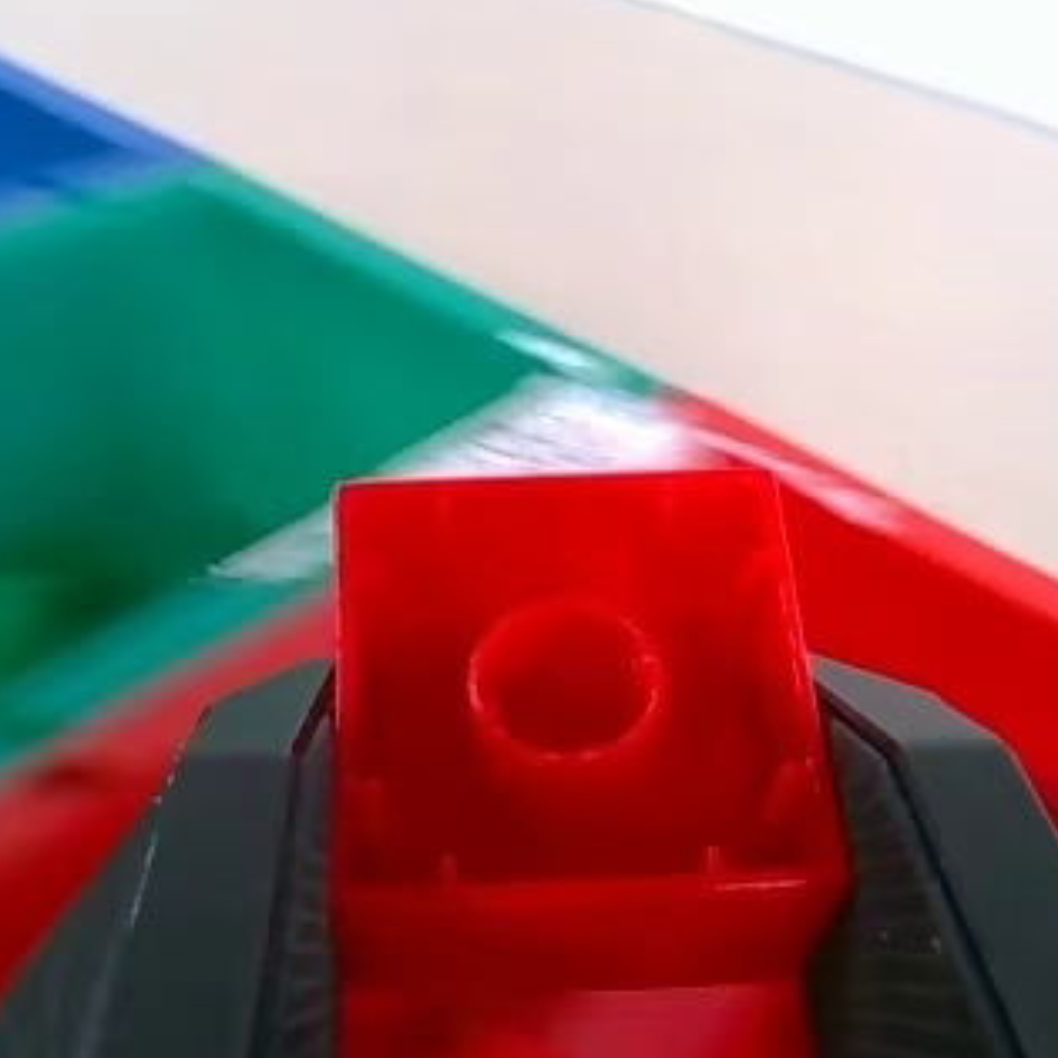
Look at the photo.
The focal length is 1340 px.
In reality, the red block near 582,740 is 3 cm wide.
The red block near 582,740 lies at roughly 9 cm from the camera.
